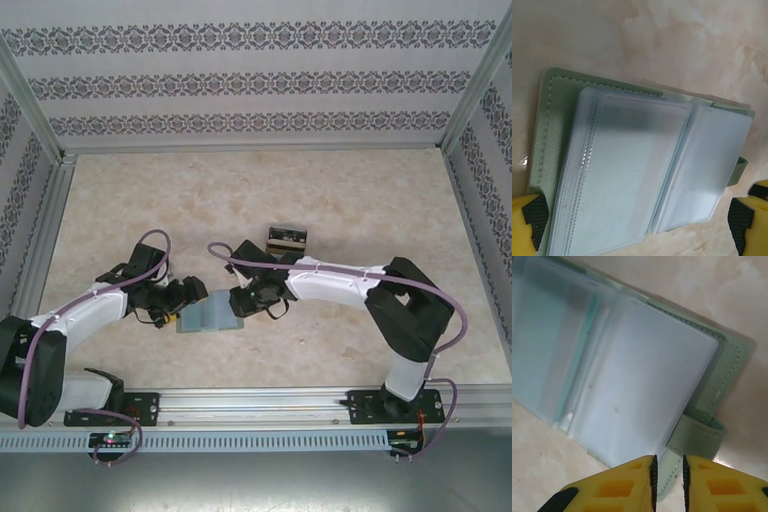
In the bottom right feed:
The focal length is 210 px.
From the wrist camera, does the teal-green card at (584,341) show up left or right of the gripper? left
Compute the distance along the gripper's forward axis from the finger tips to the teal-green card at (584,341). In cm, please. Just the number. 5.4
